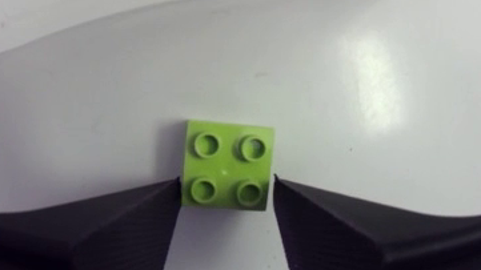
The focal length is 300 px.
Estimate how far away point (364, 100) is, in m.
0.130
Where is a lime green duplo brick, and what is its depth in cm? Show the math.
Pixel: (228, 148)
Edge pixels: (184, 162), (269, 170)
Apparent size = √((269 - 184)² + (170 - 162)²) = 85 px
Actual size ≈ 3.0 cm
Distance = focal length · actual size / apparent size = 300 · 3.0 / 85 = 10.6 cm
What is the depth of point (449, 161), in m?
0.134
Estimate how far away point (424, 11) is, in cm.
13.5
